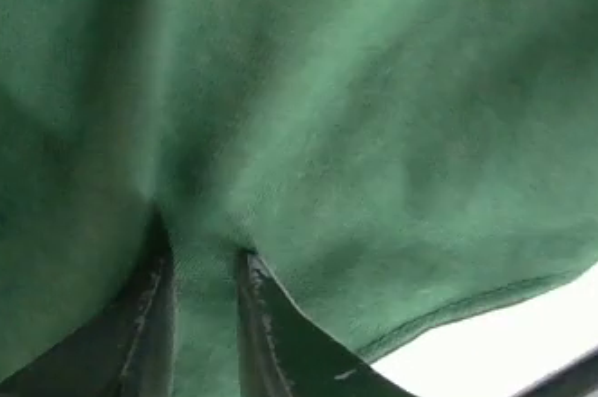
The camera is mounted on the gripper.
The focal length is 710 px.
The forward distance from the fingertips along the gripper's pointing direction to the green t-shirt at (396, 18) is 25 millimetres.
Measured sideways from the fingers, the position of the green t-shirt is 35 millimetres to the right.
